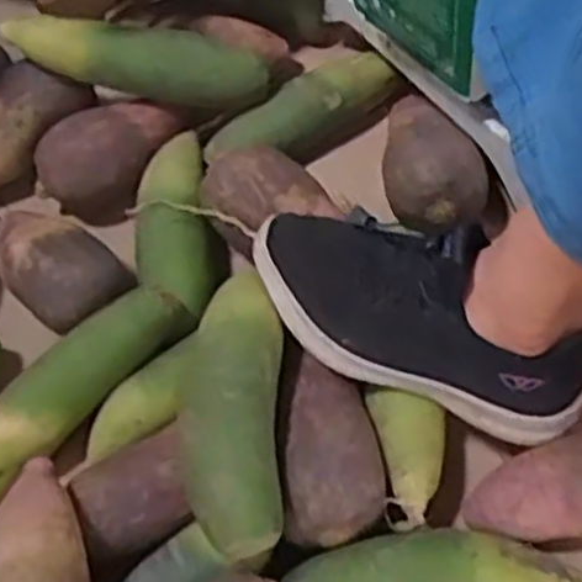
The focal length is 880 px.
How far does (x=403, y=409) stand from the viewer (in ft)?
1.94

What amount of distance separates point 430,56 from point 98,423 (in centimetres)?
35.7

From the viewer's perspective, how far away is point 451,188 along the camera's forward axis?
65.1 cm

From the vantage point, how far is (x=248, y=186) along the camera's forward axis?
2.193ft

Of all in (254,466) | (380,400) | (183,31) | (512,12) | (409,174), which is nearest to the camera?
(512,12)

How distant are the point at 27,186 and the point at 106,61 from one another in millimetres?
140

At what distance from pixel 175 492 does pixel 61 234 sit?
0.720 ft

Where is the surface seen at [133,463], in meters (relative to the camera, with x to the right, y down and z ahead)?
(-0.103, 0.113, 0.596)

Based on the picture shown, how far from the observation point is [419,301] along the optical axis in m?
0.57

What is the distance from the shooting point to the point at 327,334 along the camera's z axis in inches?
23.03

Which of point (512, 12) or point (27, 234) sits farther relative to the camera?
point (27, 234)

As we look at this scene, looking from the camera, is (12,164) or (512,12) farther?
(12,164)

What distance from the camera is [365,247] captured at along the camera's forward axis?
0.61 metres

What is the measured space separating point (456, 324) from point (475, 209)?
0.15m

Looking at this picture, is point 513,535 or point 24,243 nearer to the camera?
point 513,535

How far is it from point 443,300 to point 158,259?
0.823ft

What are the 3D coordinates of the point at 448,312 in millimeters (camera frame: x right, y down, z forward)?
(98, 13, 547)

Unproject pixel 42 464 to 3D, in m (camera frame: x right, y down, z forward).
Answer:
(-0.157, 0.109, 0.577)

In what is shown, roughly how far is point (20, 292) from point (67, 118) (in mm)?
153

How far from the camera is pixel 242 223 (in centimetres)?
66.3

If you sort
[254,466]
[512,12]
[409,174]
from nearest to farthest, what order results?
1. [512,12]
2. [254,466]
3. [409,174]

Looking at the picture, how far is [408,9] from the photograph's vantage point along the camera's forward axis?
622mm

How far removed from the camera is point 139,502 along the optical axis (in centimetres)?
58.1
